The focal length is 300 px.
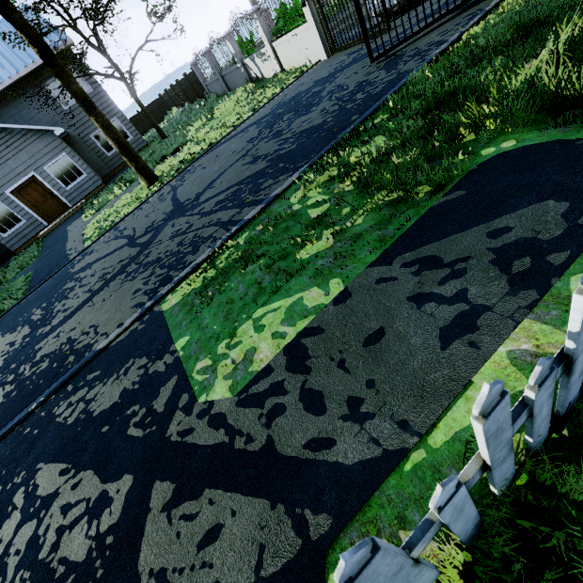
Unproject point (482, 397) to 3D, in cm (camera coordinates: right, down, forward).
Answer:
(42, 23, 67)

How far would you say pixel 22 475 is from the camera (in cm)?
332

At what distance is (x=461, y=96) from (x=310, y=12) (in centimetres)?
981

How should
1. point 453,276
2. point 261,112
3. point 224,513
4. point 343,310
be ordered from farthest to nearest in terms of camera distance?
point 261,112, point 343,310, point 453,276, point 224,513

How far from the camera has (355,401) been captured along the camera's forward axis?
1.99 meters

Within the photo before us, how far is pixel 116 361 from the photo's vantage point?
4.04m

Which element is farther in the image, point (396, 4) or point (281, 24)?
point (281, 24)

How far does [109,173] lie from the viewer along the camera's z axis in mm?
19627

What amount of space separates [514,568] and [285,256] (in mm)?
3062

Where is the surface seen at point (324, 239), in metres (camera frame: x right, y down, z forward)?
(0.38, -0.60, 3.47)

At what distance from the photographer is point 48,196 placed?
16.2m

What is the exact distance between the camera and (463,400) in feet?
5.61

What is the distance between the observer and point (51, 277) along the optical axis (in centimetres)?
971

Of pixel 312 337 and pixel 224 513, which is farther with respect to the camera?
pixel 312 337

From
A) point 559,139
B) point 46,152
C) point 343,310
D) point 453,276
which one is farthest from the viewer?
point 46,152

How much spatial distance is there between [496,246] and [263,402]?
7.01ft

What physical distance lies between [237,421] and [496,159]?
11.2 ft

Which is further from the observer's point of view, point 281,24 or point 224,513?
point 281,24

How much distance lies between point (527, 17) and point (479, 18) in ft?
5.15

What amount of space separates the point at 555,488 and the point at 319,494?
1110mm

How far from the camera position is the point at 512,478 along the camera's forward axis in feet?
3.81

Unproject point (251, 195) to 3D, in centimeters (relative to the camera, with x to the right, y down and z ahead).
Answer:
(-77, -186, 577)

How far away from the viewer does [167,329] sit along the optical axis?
389 cm
